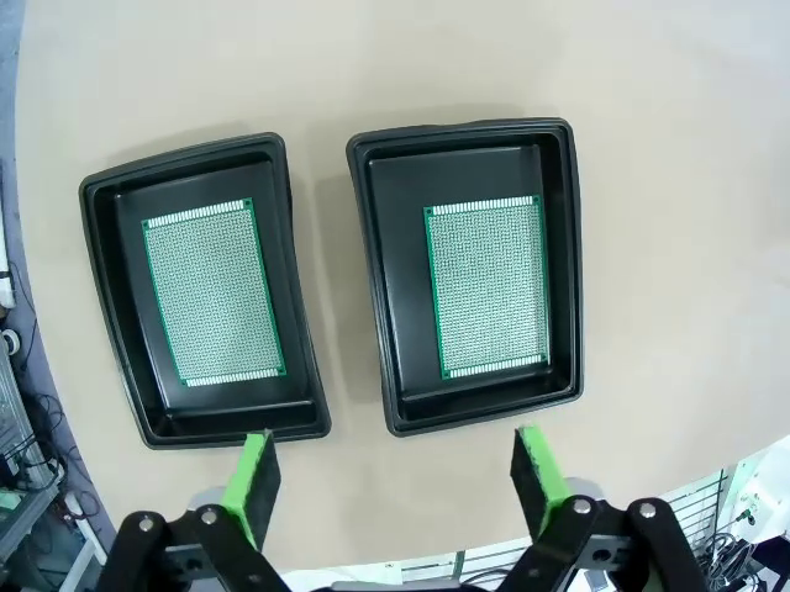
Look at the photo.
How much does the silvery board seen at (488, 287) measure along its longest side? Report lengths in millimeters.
120 mm
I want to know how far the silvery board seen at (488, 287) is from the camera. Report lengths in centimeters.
29.5 cm
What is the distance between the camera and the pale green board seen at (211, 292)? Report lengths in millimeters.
272 mm
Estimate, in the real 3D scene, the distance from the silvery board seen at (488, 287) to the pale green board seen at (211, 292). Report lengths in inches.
7.2 in
